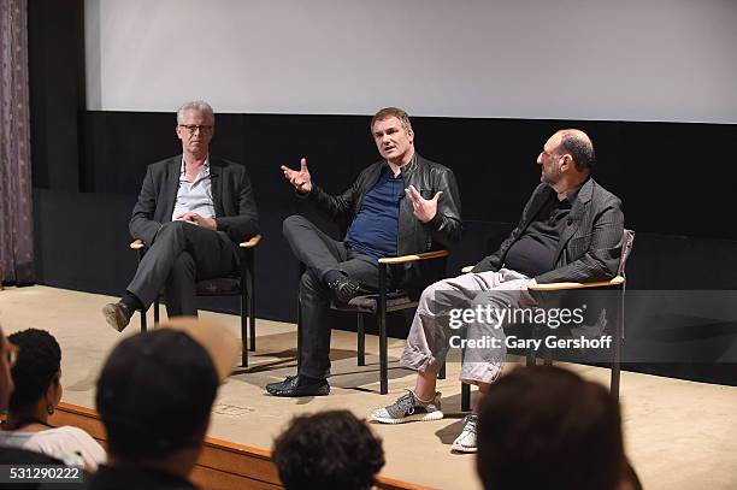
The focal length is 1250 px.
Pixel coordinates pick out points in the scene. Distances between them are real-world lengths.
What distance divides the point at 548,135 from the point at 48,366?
11.4 ft

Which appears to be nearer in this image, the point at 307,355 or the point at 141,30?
the point at 307,355

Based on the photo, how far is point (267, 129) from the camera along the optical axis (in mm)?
6938

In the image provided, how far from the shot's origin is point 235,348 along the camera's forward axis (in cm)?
196

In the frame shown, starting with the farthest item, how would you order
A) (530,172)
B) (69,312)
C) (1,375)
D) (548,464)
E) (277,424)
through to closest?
(69,312) → (530,172) → (277,424) → (1,375) → (548,464)

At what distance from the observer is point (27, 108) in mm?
7855

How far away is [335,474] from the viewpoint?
205cm

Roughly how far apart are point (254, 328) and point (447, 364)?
1016 millimetres

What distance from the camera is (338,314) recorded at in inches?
261

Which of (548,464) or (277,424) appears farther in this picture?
(277,424)

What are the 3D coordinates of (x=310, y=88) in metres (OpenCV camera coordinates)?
(-0.32, -0.85, 6.82)

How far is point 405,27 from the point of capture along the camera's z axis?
20.9ft

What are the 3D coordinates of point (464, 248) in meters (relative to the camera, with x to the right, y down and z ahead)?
(0.46, 0.02, 6.04)

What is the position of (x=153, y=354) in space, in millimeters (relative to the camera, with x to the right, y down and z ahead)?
(-297, 151, 1727)

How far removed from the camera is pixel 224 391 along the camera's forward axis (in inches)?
208

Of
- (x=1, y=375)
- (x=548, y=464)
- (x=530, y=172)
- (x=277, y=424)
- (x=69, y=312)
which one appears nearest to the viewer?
(x=548, y=464)

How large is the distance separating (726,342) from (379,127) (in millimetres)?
1719

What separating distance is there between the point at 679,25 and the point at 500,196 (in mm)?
1150

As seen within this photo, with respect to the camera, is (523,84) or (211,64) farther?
(211,64)

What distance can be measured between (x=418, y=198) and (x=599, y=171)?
1086 mm

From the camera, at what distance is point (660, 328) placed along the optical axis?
5457 mm

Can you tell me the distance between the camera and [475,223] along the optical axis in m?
5.99

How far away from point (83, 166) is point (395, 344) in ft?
9.33
